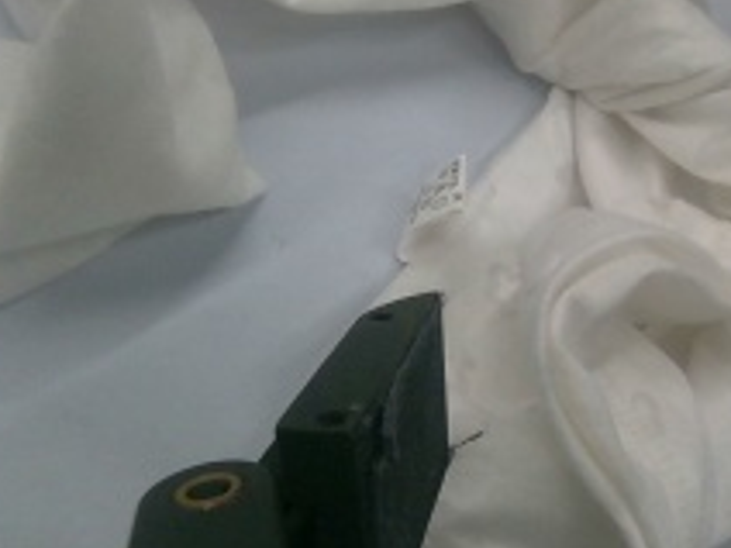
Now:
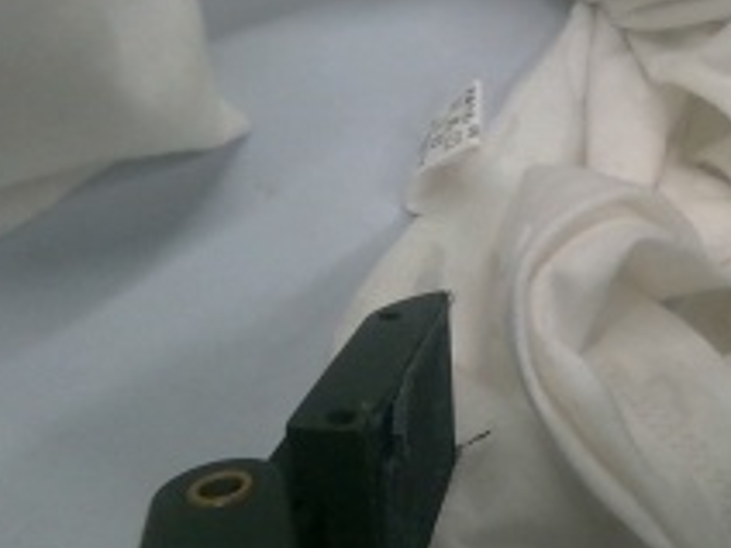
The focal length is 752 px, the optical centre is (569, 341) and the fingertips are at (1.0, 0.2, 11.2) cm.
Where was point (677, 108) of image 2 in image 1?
[661, 173]
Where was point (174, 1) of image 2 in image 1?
[215, 90]
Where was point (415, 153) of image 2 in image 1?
[406, 213]
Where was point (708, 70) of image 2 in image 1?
[690, 139]
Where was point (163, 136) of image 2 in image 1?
[200, 196]
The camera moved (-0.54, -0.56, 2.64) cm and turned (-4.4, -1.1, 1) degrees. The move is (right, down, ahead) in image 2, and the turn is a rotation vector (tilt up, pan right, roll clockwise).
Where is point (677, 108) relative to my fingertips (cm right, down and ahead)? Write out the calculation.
Same point in image 1: (661, 173)
Lens distortion: small
With the camera's turn undone = (661, 173) rotated by (4.4, 1.1, -1) degrees = (674, 109)
Parallax in x = 674 - 677 = -3 px, too small to triangulate
Estimated depth ~ 16.7 cm
Right of the camera = (x - centre x) * depth / focal length = (677 - 569) * 16.7 / 752 = 2.4 cm
Down from the camera = (y - centre y) * depth / focal length = (108 - 341) * 16.7 / 752 = -5.2 cm
Offset = (right, down, depth) - fingertips = (2.4, -5.2, 16.7) - (1.0, 0.2, 11.2) = (1.4, -5.4, 5.5) cm
Between the fingers? no
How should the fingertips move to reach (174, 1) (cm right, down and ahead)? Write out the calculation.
Same point in image 1: (215, 90)
Lens distortion: small
With the camera's turn undone = (215, 90) rotated by (4.4, 1.1, -1) degrees = (218, 33)
Parallax in x = 218 - 174 = 44 px
Pixels from centre = 218 - 569 = -351 px
Depth = (focal length * move right - pixels from centre * move ahead) / parallax = (752 * (-0.54) - (-351) * 2.64) / 44 = (-406.08 - (-926.64)) / 44 = 520.56 / 44 = 11.8 cm
Right of the camera = (x - centre x) * depth / focal length = (174 - 569) * 11.8 / 752 = -6.2 cm
Down from the camera = (y - centre y) * depth / focal length = (1 - 341) * 11.8 / 752 = -5.3 cm
Offset = (right, down, depth) - fingertips = (-6.2, -5.3, 11.8) - (1.0, 0.2, 11.2) = (-7.2, -5.5, 0.6) cm
Between the fingers? no
